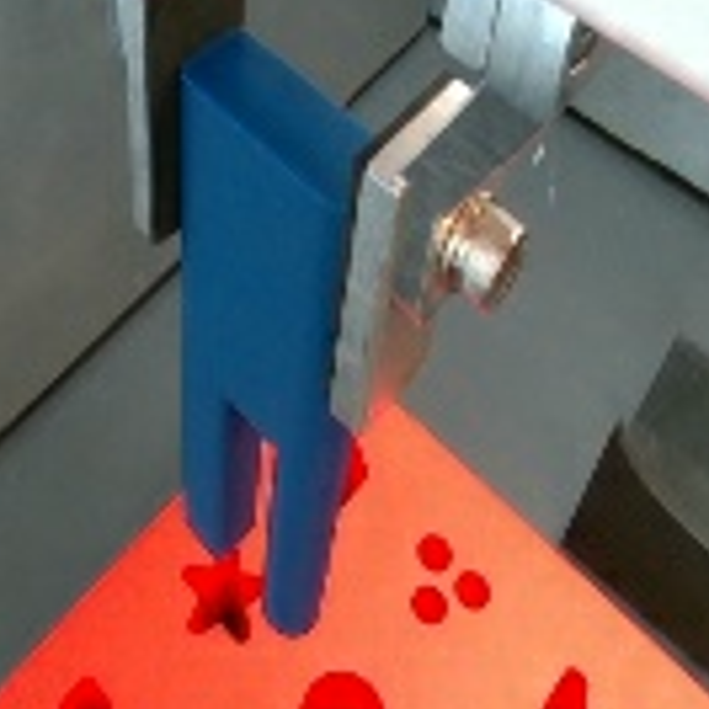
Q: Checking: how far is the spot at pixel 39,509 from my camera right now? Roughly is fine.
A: Roughly 42 centimeters from the viewpoint.
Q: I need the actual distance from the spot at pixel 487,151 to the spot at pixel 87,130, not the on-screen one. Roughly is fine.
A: Around 40 centimeters.
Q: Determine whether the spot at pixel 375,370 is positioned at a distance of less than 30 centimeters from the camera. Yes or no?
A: yes
